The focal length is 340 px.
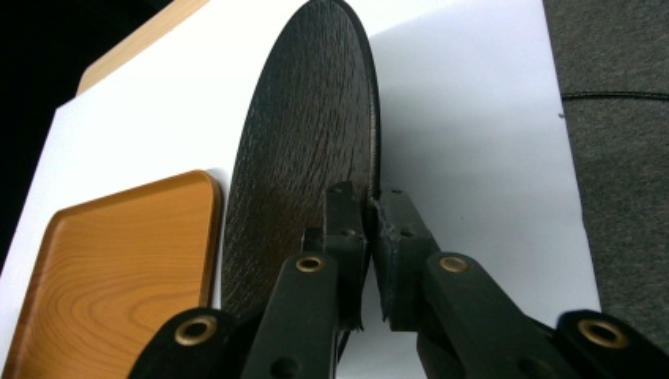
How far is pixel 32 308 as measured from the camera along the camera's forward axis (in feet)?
1.491

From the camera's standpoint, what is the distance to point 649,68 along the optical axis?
0.675 metres

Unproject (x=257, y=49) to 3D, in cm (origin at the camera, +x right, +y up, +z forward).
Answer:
(-7.1, 13.0, 31.8)

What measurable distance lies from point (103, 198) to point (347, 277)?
424 millimetres

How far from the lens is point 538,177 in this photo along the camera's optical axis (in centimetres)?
16.0

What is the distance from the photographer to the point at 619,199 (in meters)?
0.646

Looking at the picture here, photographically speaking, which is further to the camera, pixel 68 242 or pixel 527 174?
pixel 68 242

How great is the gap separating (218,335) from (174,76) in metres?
0.423

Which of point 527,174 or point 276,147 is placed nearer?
point 527,174

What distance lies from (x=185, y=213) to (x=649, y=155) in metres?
0.803

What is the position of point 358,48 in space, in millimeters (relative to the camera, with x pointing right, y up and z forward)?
(10, 58, 140)

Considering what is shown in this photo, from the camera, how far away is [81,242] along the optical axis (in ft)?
1.402

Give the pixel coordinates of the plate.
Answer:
[308, 158]

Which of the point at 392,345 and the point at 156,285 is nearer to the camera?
the point at 392,345

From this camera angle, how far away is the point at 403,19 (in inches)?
9.07

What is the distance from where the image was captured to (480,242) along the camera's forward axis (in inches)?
6.54

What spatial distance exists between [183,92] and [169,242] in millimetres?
173

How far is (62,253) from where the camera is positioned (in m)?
0.453
